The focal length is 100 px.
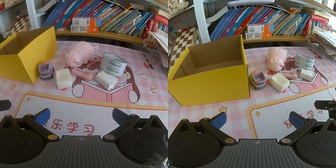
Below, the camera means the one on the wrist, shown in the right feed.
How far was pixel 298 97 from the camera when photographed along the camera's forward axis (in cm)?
27.2

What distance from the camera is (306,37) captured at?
0.517 m

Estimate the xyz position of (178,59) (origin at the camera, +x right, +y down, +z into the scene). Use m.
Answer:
(-0.255, -0.087, 0.254)

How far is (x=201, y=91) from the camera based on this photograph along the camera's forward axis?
22.5 centimetres

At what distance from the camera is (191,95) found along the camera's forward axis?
9.01 inches

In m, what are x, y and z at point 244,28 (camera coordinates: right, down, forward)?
(-0.045, -0.310, 0.479)

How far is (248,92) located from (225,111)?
8.3 centimetres

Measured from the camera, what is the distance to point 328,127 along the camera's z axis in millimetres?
63

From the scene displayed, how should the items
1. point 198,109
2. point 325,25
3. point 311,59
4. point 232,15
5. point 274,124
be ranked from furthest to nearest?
point 325,25, point 232,15, point 311,59, point 198,109, point 274,124

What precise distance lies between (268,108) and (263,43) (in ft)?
1.900

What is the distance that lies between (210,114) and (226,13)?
0.488m

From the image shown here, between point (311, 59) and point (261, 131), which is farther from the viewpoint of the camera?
point (311, 59)

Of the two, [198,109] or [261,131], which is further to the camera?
[198,109]

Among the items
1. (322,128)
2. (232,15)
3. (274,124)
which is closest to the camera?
(322,128)

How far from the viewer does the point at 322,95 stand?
0.885 ft

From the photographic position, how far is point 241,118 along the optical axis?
0.236m

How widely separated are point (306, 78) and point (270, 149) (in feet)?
1.087

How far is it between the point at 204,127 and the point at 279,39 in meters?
0.556

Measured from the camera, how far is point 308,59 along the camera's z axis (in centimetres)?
30.3

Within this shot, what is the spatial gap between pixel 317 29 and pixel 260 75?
612 millimetres

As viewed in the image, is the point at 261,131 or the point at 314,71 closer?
the point at 261,131

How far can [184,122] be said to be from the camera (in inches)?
2.98

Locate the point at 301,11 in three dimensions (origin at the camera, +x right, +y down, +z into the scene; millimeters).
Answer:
(335, -530, 477)
